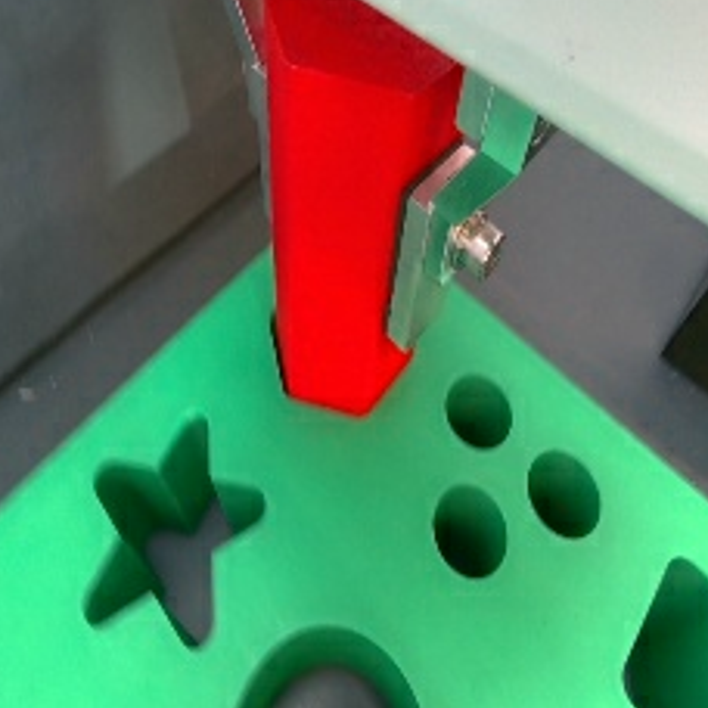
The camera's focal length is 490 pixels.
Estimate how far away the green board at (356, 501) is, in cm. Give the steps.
Physical span ≈ 22.0 cm
Edges: (4, 501), (706, 501)
Span in pixels = 706 - 4 = 702 px
Depth = focal length × physical span / span in pixels = 490 × 22.0 / 702 = 15.4 cm
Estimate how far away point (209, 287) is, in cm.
25.9
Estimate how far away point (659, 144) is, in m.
0.062
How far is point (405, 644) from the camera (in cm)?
13.3
